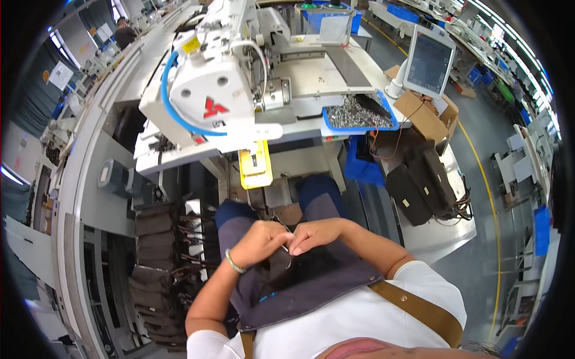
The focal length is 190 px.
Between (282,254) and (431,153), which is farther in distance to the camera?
(431,153)

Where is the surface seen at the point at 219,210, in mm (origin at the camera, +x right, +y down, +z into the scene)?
(-239, 87, 642)

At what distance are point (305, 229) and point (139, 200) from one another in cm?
95.6

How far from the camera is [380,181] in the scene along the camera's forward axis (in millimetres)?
883

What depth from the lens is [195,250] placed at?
2.304 feet

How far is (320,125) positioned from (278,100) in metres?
0.247

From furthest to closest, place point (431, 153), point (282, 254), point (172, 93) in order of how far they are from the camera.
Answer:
point (431, 153), point (282, 254), point (172, 93)

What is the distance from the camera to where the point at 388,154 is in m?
0.681

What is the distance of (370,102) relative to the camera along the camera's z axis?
0.604 metres

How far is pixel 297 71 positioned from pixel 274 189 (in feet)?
2.614

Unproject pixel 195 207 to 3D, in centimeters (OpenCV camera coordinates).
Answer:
(-40.6, 9.3, 77.2)

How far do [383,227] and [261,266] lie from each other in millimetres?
1147

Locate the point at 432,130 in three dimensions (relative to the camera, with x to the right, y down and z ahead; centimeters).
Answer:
(61.4, -23.7, 55.9)

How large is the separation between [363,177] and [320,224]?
682mm

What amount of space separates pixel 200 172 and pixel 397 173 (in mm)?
1270

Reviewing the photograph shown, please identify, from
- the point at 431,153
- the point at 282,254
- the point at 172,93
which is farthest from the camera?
the point at 431,153

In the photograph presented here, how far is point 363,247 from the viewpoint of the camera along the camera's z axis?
14.14 inches

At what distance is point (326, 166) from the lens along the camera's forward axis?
1.217 meters

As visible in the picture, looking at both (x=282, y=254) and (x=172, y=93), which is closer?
(x=172, y=93)

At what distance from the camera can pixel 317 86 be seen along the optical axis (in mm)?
497

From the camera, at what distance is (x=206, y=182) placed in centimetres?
129.4

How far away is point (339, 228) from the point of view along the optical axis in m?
0.363
